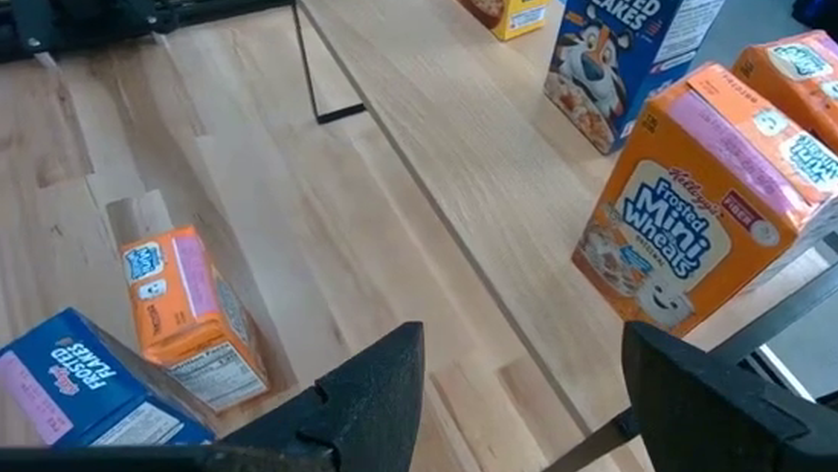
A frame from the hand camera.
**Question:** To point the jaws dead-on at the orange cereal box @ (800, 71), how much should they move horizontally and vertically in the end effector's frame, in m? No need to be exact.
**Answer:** right: 0.12 metres and up: 0.06 metres

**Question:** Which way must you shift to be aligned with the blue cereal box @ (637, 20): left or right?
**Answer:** right

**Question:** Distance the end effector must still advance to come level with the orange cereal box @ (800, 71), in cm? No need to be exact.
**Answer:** 11 centimetres

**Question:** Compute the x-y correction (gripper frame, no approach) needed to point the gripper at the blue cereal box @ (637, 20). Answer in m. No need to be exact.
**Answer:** right: 0.07 metres and up: 0.08 metres

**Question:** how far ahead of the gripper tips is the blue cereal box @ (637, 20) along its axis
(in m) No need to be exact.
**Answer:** 0.19 metres

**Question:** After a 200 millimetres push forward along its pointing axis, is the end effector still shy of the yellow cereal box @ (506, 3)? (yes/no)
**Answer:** yes

